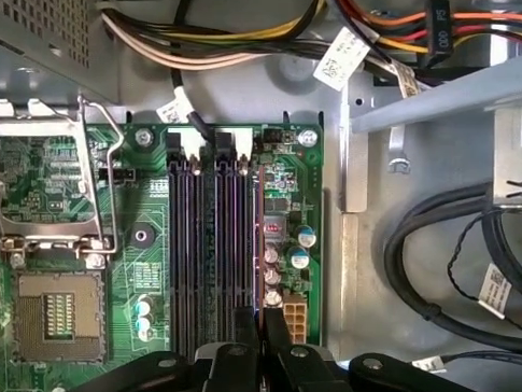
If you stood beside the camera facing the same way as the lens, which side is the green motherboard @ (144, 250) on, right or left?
left

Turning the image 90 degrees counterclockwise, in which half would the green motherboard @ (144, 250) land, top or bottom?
bottom

